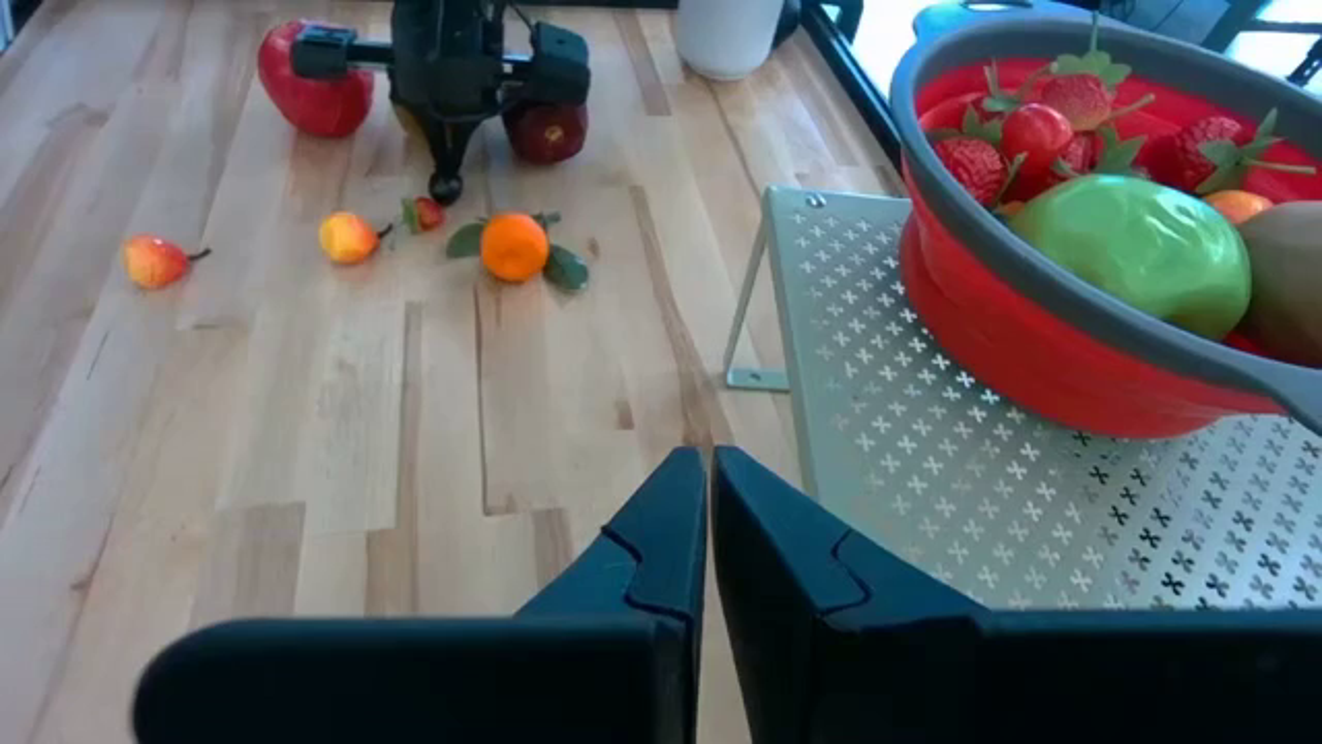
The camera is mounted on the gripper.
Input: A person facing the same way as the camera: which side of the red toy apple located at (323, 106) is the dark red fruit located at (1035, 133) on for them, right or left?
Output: Right
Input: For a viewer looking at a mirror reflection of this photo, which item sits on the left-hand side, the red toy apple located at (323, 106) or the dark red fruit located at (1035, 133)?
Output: The dark red fruit
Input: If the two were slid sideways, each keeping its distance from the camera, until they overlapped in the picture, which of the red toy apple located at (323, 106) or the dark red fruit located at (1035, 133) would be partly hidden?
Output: The red toy apple
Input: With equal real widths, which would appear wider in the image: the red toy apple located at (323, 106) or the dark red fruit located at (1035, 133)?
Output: The dark red fruit
